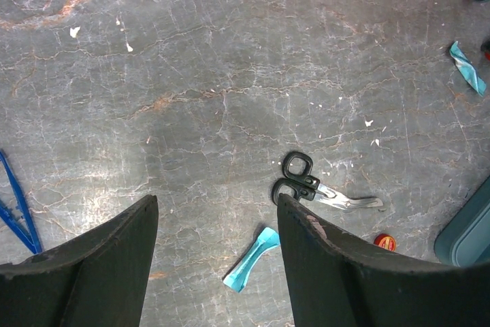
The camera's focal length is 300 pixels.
<question>Please say whether the teal compartment tray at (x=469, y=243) lies to the right of the robot's hand.</question>
<answer>yes</answer>
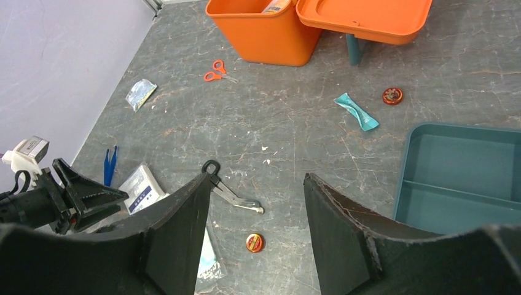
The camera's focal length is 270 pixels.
<question>Please say whether the teal compartment tray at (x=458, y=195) lies to the right of the robot's hand.</question>
<answer>yes</answer>
